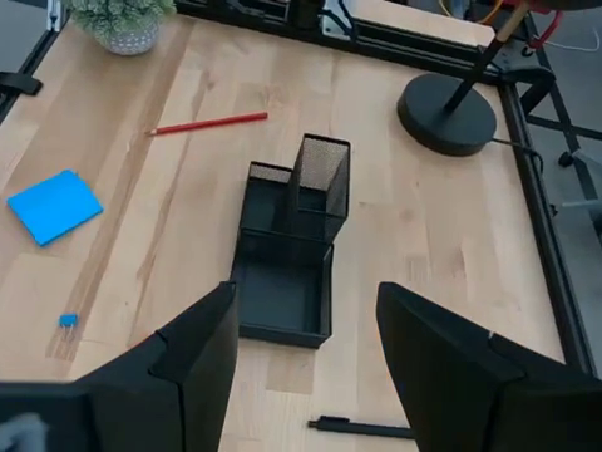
Query: How far does the spot at <301, 283> lie from the point of view of this shot?
Result: 18.0 inches
Query: What depth would a depth sensor at the camera report for the spot at <57, 330>?
Result: 14.6 inches
Query: Report the depth difference of the spot at <522, 57> with respect to the spot at <332, 111>.
Result: 67.4 inches
Query: What's the distance to the spot at <240, 381> from the camera position?
Result: 15.3 inches
Query: Looking at this photo, what's the depth of the spot at <58, 152>?
Result: 18.4 inches
Query: How long would a straight line from the spot at <522, 57> to the spot at <240, 381> be?
Result: 100.4 inches
Query: If I'm looking through this camera, how far away is the spot at <117, 161>?
Result: 18.9 inches
